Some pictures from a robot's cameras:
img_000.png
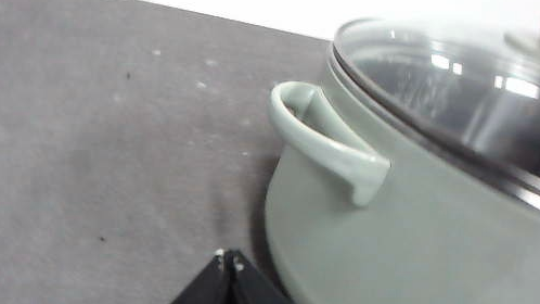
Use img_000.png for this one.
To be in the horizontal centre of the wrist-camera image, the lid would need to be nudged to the left.
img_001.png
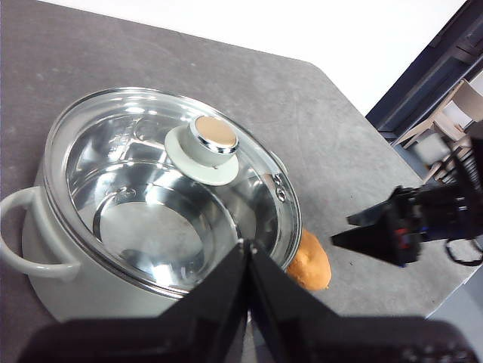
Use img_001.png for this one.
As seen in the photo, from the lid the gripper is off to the right.
